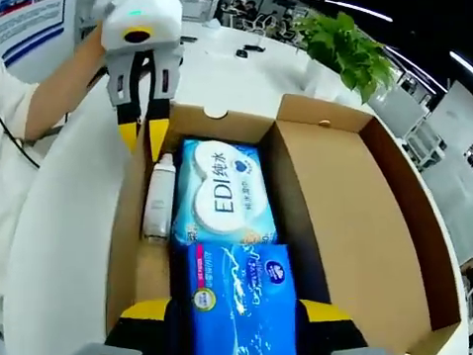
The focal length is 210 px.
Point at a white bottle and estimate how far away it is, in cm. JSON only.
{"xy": [157, 215], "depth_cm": 20.2}
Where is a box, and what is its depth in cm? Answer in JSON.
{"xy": [360, 228], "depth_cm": 17.3}
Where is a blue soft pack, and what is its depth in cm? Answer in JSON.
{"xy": [241, 284], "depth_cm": 16.0}
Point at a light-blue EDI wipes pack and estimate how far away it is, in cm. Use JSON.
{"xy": [222, 194], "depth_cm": 19.8}
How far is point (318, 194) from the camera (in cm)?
18.8
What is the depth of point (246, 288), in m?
0.159
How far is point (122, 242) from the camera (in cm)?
14.6
